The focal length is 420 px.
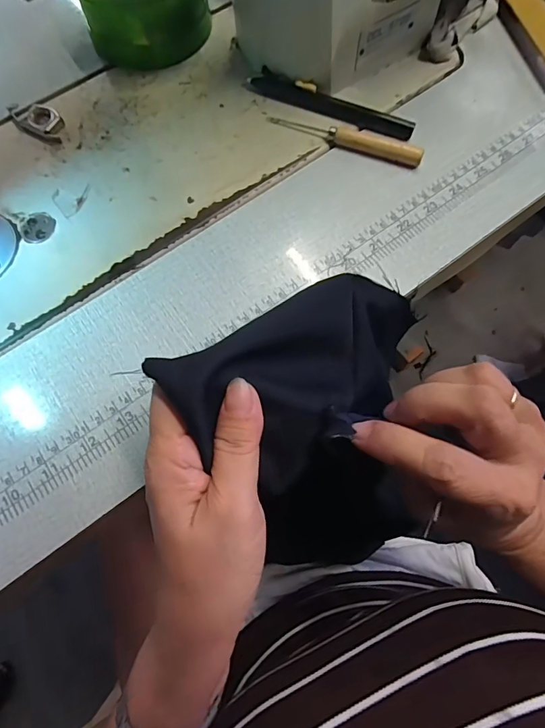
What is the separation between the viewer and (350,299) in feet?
0.868

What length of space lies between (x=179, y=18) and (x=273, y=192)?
0.550 feet

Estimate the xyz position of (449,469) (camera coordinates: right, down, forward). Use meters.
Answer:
(0.070, 0.042, 0.168)

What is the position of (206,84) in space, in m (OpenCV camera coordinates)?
(-0.054, -0.227, 0.345)

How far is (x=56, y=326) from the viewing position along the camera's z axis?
0.281 meters

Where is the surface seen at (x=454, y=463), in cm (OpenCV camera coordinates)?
(7.3, 4.0, 16.9)

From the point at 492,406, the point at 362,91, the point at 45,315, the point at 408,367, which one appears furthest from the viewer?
the point at 408,367

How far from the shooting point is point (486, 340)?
3.603 ft

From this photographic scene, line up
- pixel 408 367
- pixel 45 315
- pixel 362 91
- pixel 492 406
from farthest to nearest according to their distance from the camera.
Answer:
pixel 408 367 > pixel 362 91 > pixel 45 315 > pixel 492 406

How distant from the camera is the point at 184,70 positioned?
0.351m

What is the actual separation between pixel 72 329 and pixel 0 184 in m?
0.138

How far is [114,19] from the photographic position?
1.077ft

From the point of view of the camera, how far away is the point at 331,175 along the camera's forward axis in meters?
0.316

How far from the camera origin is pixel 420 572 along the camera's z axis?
0.377 m

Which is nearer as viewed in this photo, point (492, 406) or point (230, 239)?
point (492, 406)

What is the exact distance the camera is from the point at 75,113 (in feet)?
1.098

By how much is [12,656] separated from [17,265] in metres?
0.939

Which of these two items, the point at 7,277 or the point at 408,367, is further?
the point at 408,367

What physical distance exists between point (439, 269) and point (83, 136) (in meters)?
0.285

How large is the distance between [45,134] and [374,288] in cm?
27.7

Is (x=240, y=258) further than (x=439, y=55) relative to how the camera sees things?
No

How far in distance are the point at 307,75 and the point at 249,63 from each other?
0.196ft

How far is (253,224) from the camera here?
0.302 m
